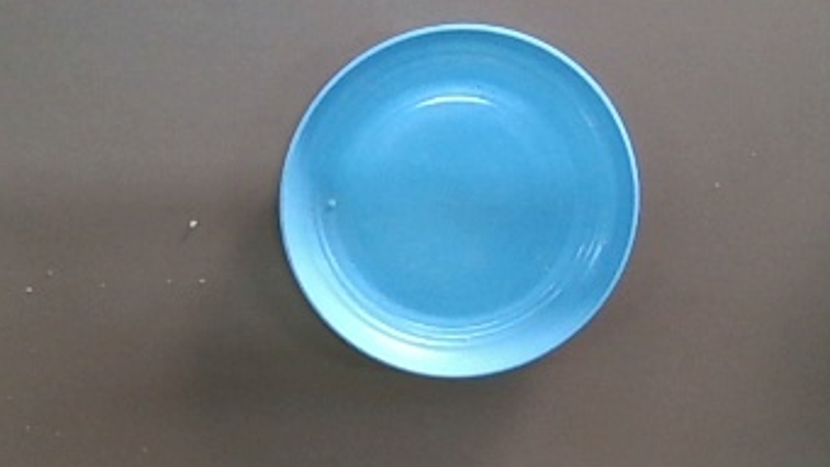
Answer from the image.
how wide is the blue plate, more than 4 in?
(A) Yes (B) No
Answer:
(A) Yes
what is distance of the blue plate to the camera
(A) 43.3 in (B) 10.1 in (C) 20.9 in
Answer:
(C) 20.9 in
